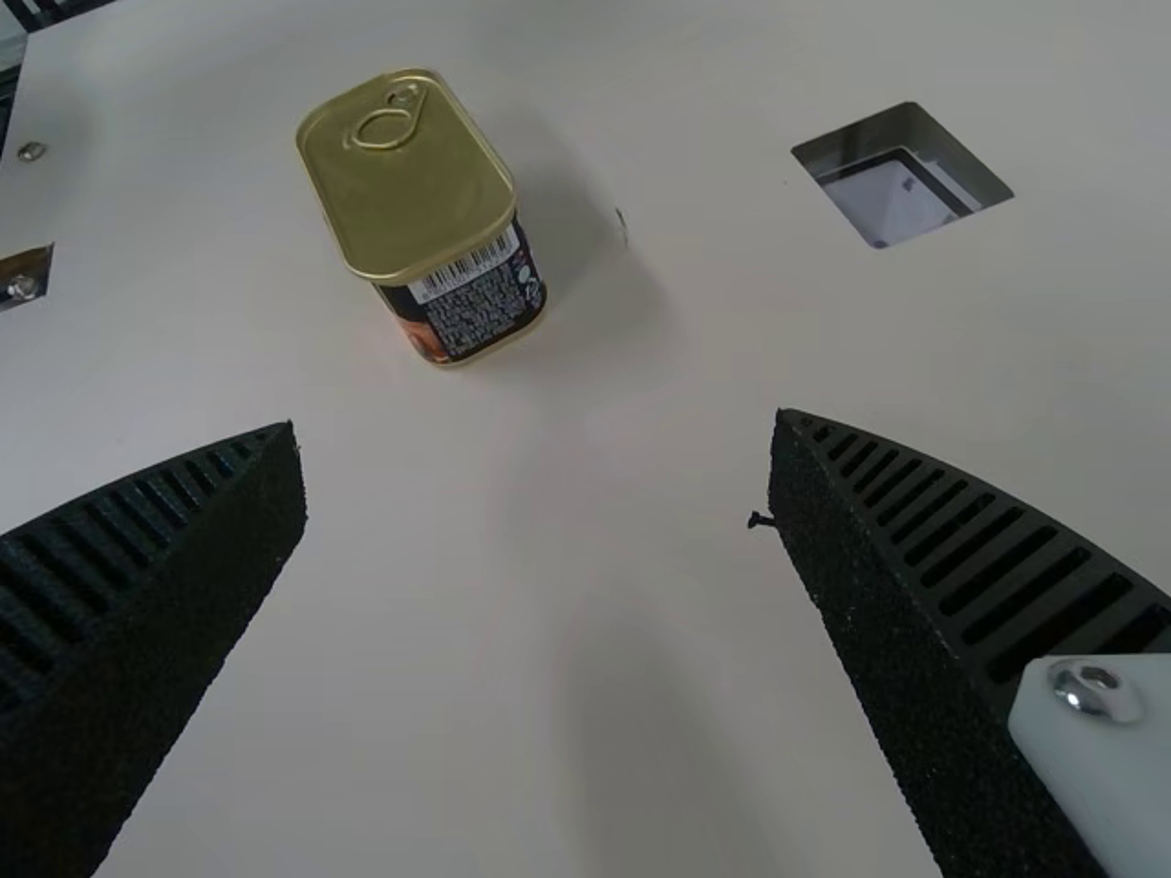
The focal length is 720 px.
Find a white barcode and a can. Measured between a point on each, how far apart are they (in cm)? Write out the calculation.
White barcode: pixel (482, 260), depth ≈ 21.8 cm
Can: pixel (416, 191), depth ≈ 22.8 cm
Difference in the image plane ≈ 3.3 cm
Depth difference = 22.8 - 21.8 = 1.0 cm
Straight-line distance = sqrt(difference in the image plane^2 + depth difference^2) = sqrt(3.3^2 + 1.0^2) = 3.4 cm
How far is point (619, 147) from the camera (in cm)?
28.9
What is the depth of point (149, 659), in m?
0.080
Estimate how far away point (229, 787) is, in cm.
19.2
